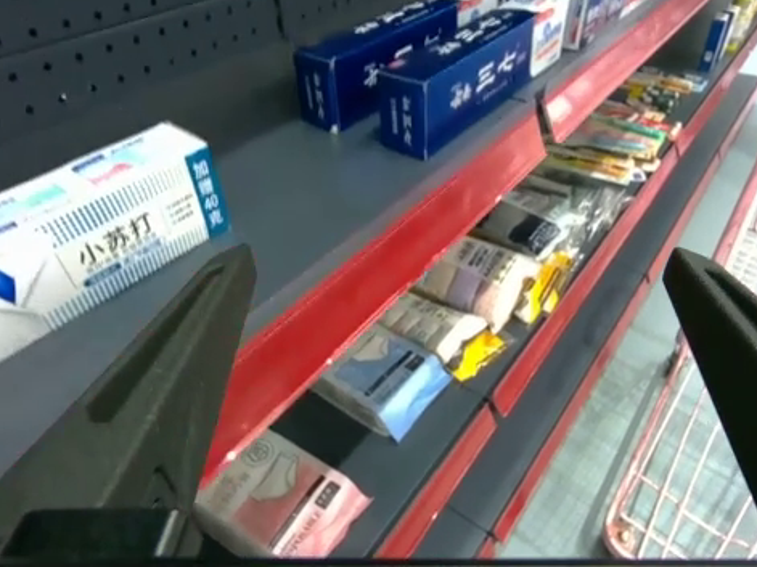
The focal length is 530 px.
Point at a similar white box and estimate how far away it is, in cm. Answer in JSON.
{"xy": [63, 238], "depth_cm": 24.1}
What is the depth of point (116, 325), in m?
0.256
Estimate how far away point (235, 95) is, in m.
0.462
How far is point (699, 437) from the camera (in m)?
1.246
